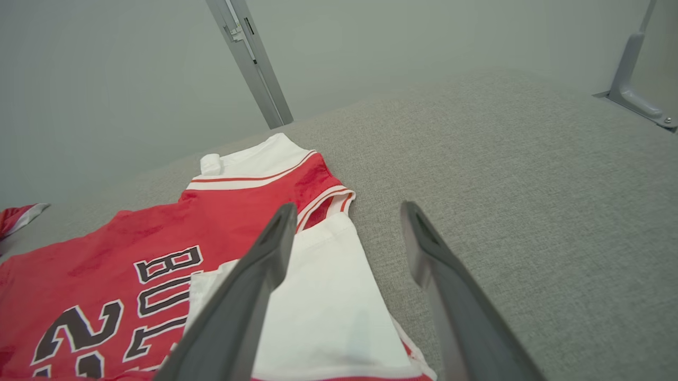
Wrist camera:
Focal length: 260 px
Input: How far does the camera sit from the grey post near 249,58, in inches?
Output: 23.0 in, roughly.
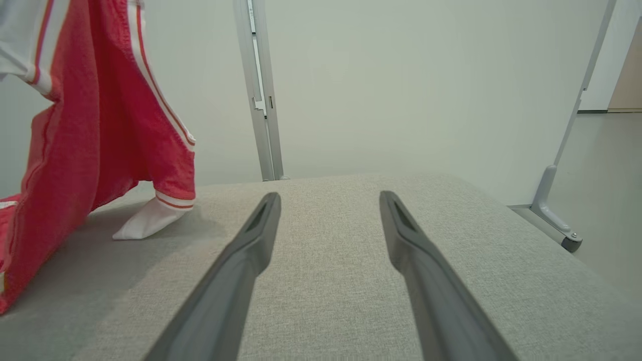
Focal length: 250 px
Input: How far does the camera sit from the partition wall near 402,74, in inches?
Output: 26.5 in, roughly.
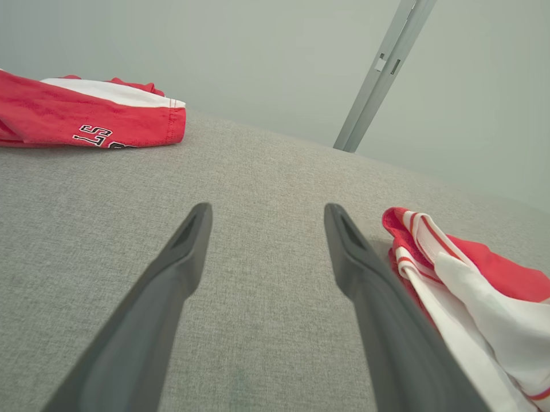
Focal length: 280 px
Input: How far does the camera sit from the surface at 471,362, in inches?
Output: 8.2 in, roughly.
